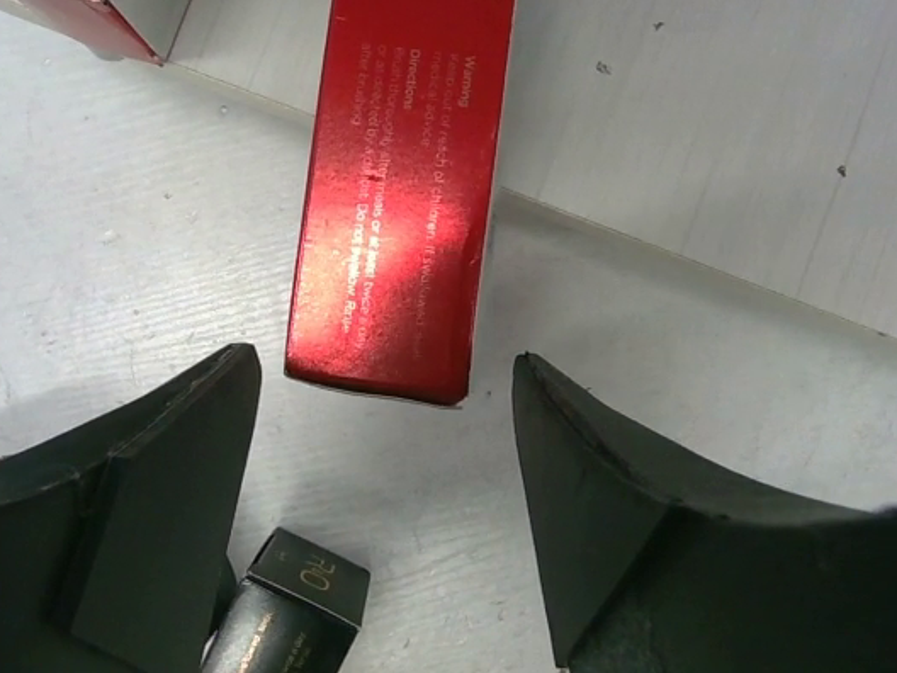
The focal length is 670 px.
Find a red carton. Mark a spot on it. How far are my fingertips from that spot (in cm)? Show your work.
Where the fingertips would meet: at (383, 366), depth ≈ 14.9 cm
Red carton: at (415, 65), depth ≈ 14.5 cm
Forward = object depth - fingertip depth = 14.5 - 14.9 = -0.4 cm
Right of the fingertips ≈ 0.7 cm
Down from the fingertips ≈ -6.6 cm
Total distance = √(forward² + right² + down²) = √((-0.4)² + 0.7² + (-6.6)²) = 6.6 cm
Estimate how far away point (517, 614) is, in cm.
25.0
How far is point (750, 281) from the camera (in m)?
0.189
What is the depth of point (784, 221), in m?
0.189
